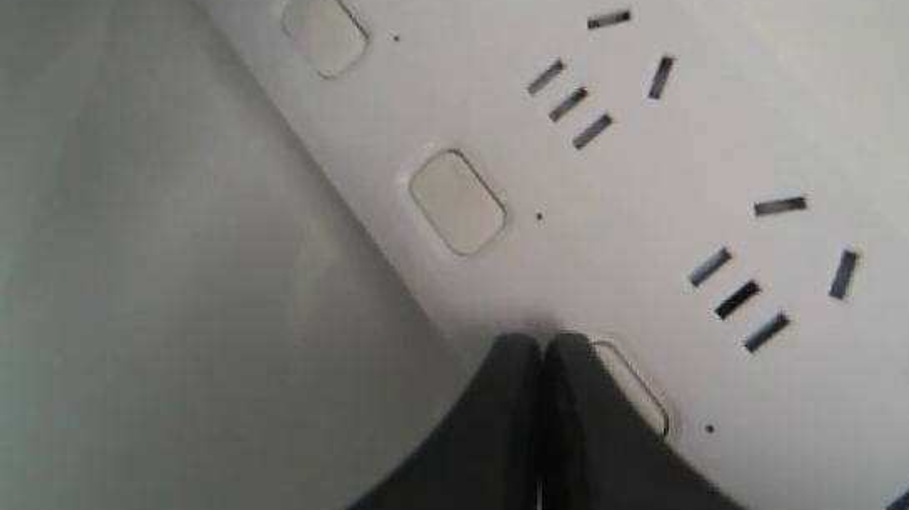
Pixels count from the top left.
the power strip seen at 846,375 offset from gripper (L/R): right by 0.042 meters
